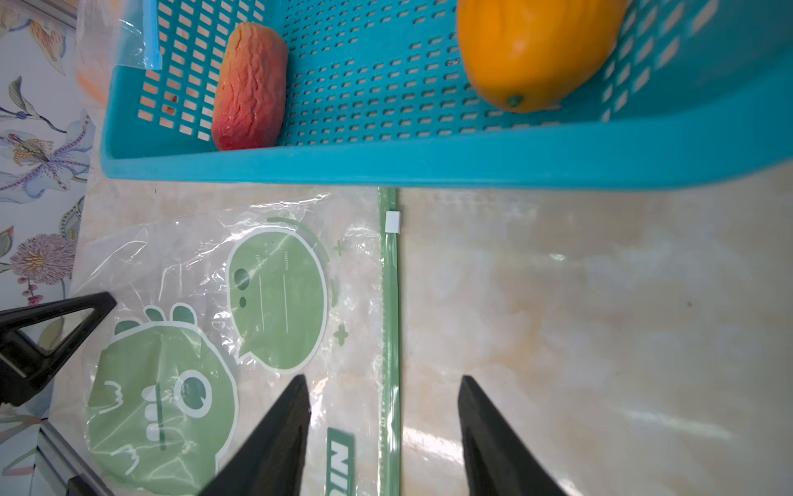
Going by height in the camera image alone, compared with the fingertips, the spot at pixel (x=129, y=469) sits lower.
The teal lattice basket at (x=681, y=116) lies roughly 10.0 centimetres from the fingertips.
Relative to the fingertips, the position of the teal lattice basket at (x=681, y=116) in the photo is higher.
